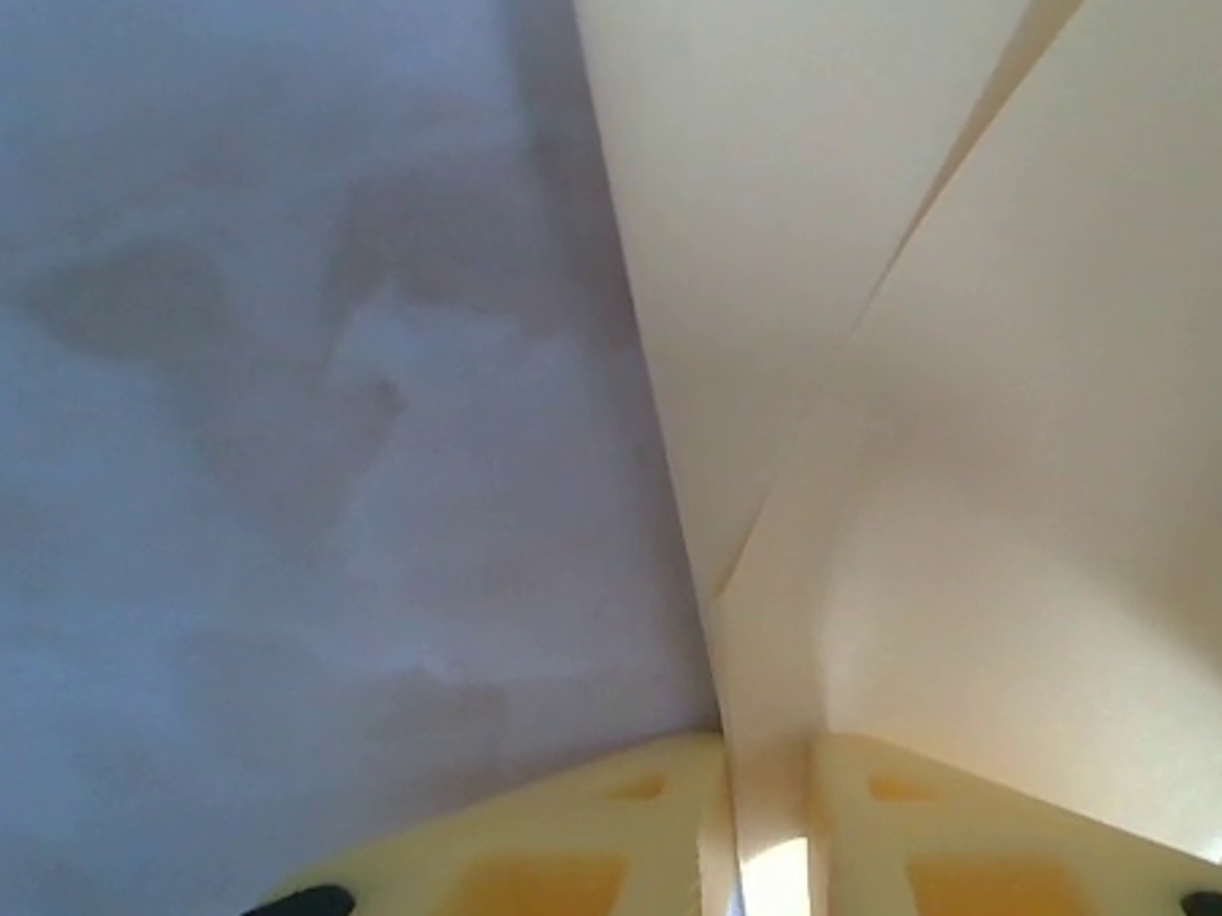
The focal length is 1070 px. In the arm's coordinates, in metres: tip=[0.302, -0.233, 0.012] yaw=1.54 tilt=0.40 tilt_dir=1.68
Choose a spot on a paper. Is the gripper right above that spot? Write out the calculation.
Paper: pixel (1055, 510)
Spot straight below the gripper: (766, 780)
Offset right in the image ≈ 0.026 m
Offset up in the image ≈ 0.022 m
Image right, in the arm's axes = (cos(yaw), sin(yaw)) = (cos(1.54), sin(1.54)) = (0.031, 1.000)
Image up, in the arm's axes = (-sin(yaw), cos(yaw)) = (-1.000, 0.031)
Move = offset right × image right + offset up × image up = 0.026 × (0.031, 1.000) + 0.022 × (-1.000, 0.031) = (-0.021, 0.027) m
Target = tip + move = (0.302, -0.233) + (-0.021, 0.027) = (0.281, -0.206) m
Distance to move = √((-0.021)² + 0.027²) = 0.034 m
Lined up (within 0.02 m)? 0.034 ≥ 0.02, so no
